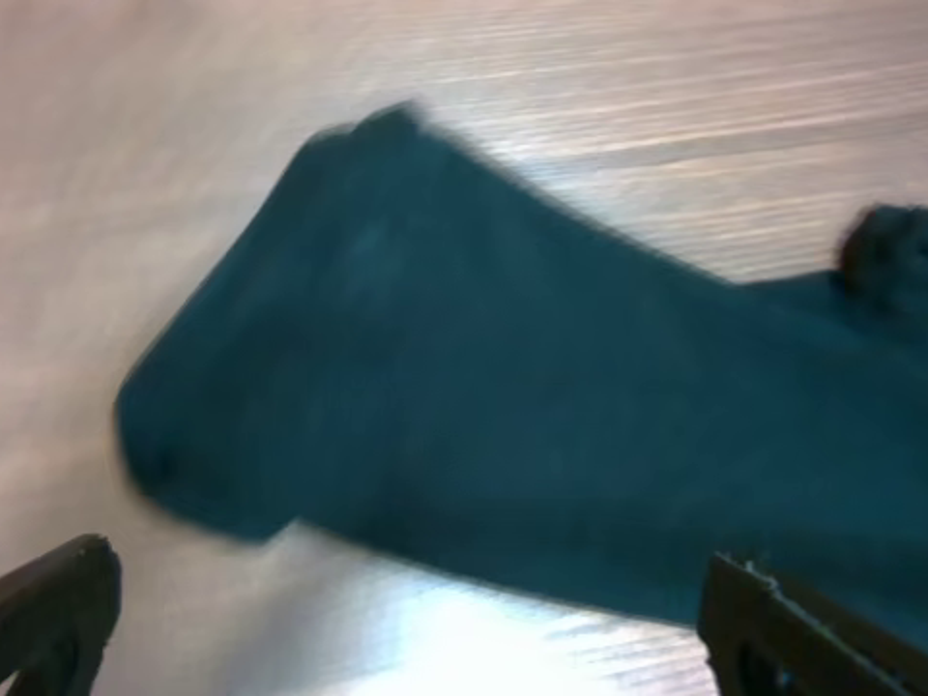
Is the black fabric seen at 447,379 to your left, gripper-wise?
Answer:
No.
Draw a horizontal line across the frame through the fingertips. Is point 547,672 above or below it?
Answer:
Below.
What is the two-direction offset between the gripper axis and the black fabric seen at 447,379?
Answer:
1.5 cm to the right, 6.4 cm down.
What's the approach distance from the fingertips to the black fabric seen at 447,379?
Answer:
17.6 cm.
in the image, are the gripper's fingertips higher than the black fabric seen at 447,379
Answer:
No.
